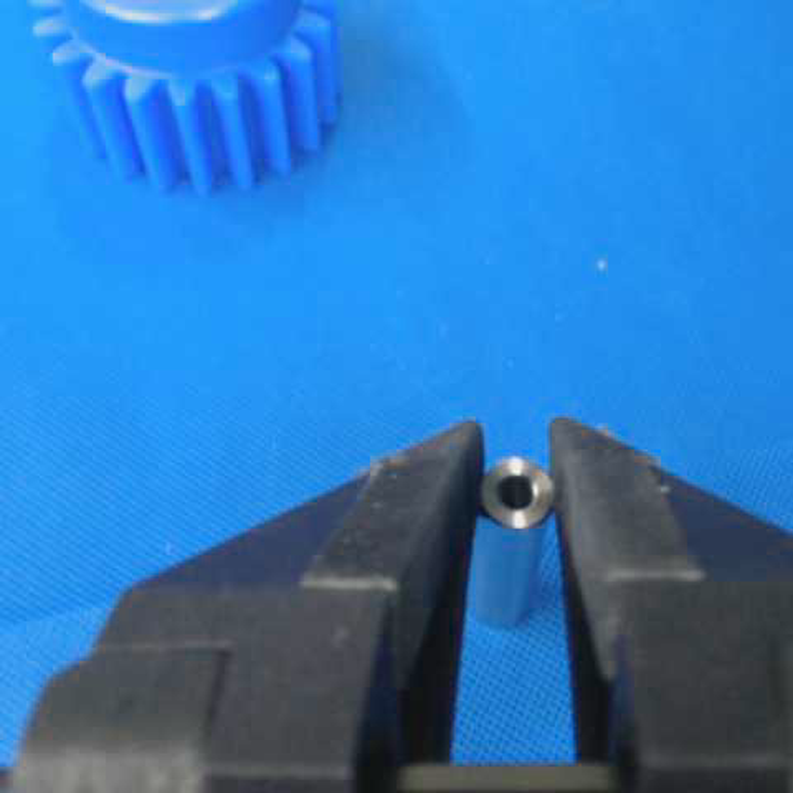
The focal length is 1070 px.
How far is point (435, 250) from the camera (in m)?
0.240
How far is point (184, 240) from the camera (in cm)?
23.6
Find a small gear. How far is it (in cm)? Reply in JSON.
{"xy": [200, 91], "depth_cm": 22.0}
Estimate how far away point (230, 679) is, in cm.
8.3
